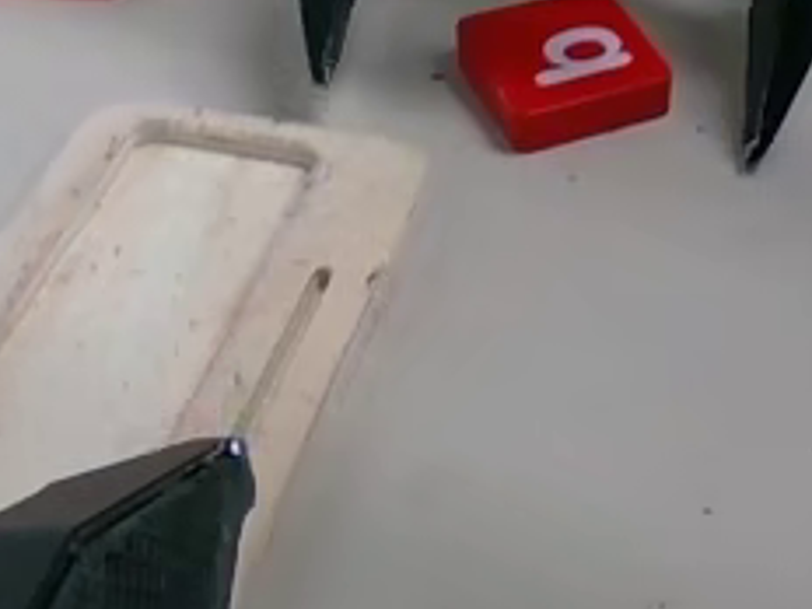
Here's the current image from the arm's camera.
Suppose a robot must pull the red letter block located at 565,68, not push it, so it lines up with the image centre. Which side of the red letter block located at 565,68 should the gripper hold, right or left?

left

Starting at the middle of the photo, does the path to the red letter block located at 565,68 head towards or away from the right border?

towards

